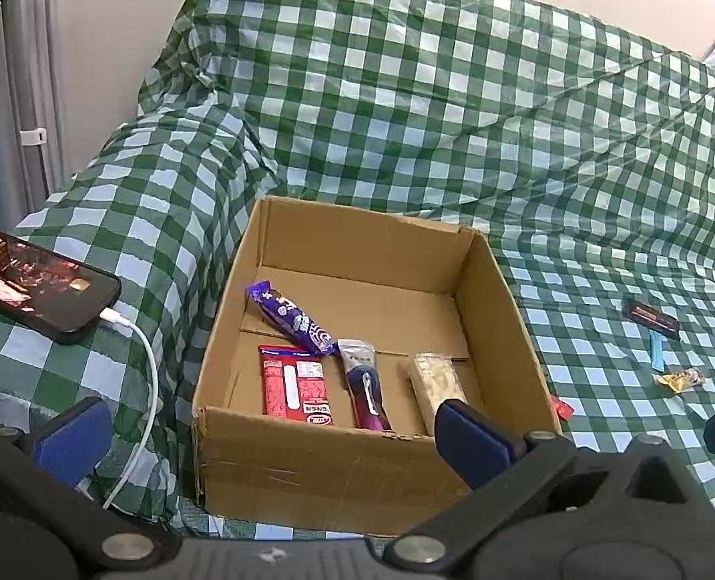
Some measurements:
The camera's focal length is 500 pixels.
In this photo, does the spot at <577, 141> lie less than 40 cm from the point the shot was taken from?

No

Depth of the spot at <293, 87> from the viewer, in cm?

76.8 cm

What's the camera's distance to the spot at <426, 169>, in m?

0.828 m

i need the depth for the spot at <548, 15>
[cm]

75.5 cm

